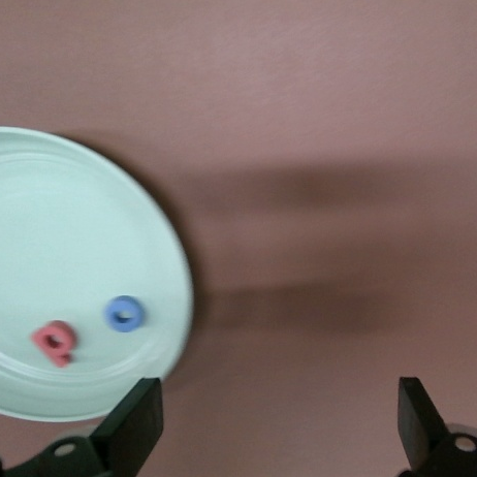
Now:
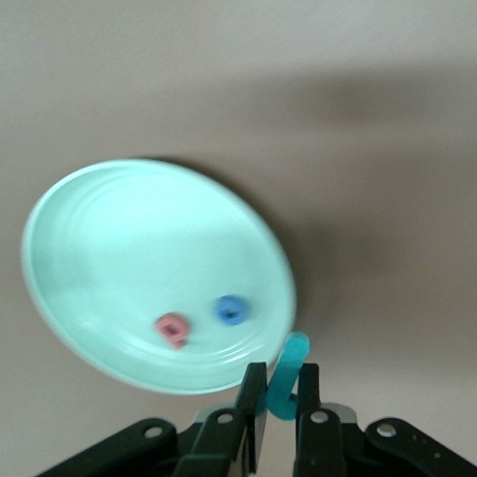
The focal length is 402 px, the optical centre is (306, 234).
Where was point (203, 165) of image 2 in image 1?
[98, 144]
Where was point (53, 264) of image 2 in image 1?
out of view
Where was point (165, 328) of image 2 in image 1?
[44, 340]
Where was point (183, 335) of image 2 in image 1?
[67, 348]
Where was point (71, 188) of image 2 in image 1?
out of view
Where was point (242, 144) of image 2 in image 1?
[141, 121]
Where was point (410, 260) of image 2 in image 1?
[322, 255]
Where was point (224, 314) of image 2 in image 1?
[117, 319]
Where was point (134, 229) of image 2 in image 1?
[15, 216]
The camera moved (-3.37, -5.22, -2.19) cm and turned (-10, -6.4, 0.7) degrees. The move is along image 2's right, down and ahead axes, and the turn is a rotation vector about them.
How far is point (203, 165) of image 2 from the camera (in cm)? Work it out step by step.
In image 1: (98, 144)
Lens distortion: small
Without the rotation = (98, 144) rotated by (10, 6.4, -0.7) degrees = (141, 76)
Parallax in y = 76 - 165 = -89 px
Pixels from centre = 76 - 234 = -158 px
Depth = (focal length × move down - pixels from centre × move ahead) / parallax = (402 × (-5.22) - (-158) × (-2.19)) / (-89) = (-2098.44 - 346.02) / (-89) = -2444.46 / (-89) = 27.5 cm
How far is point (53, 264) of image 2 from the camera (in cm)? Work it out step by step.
In image 1: out of view, so can't triangulate
Depth ≈ 29.8 cm
